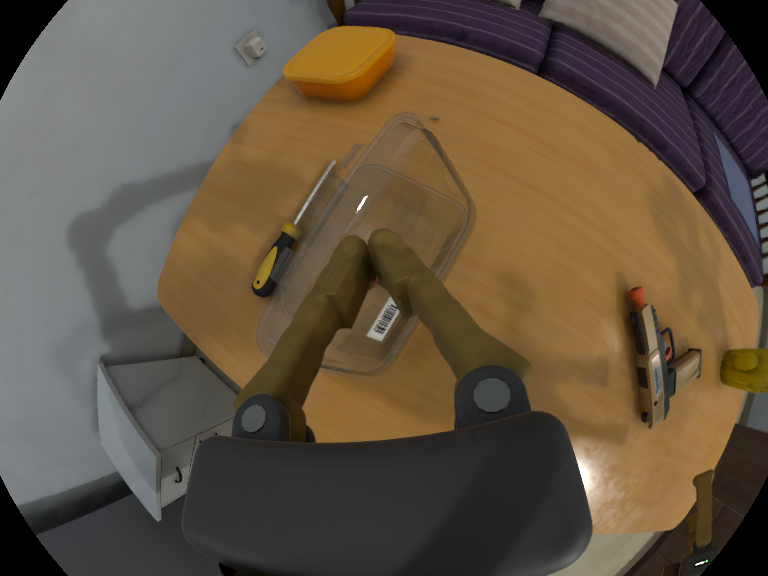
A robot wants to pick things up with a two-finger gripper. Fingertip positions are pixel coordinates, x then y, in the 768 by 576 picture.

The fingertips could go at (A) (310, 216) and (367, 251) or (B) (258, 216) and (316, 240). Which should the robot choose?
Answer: A

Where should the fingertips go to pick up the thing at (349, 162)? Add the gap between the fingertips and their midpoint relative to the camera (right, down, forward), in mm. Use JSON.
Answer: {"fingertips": [[289, 229], [357, 271]], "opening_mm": 56, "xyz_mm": [-39, -24, 154]}

